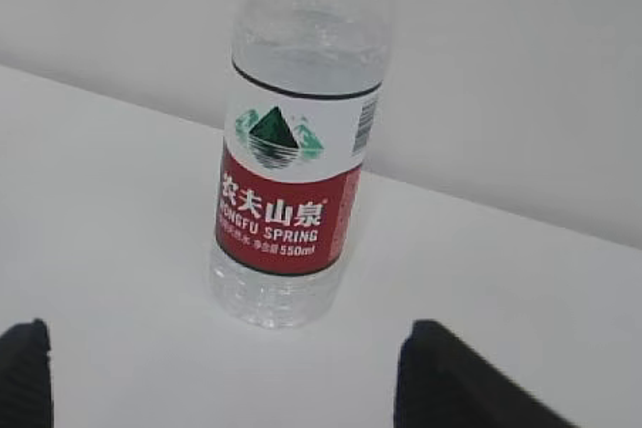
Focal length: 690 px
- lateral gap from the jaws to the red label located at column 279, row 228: 1 inch to the right
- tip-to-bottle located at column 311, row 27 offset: 1 inch to the right, then 1 inch up, then 7 inches forward
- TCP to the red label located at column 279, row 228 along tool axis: 7 inches
